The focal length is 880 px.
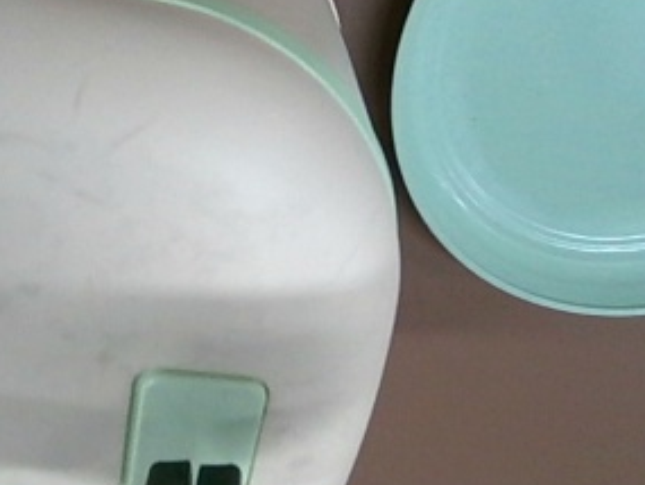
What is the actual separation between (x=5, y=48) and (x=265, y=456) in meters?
0.093

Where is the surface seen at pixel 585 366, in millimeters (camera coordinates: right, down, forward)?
(119, 56, 412)

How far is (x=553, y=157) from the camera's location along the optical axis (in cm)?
34.4

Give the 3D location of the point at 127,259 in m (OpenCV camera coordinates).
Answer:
(-0.034, 0.003, 0.149)

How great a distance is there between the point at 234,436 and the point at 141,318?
0.108 feet

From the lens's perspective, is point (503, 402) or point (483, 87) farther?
point (503, 402)

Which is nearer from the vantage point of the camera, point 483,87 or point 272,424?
point 272,424

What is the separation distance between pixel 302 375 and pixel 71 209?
0.054 meters

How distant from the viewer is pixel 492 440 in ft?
1.430

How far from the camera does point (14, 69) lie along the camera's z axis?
0.453 ft

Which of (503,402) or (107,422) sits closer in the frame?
(107,422)

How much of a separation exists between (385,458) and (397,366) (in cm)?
5.9

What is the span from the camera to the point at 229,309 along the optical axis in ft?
0.514

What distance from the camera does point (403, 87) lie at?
12.25 inches

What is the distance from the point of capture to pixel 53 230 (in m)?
0.145

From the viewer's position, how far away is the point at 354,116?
169 mm

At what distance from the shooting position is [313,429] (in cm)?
17.7

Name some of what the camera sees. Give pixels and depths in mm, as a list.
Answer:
- pale green square button [204,409]: 167 mm
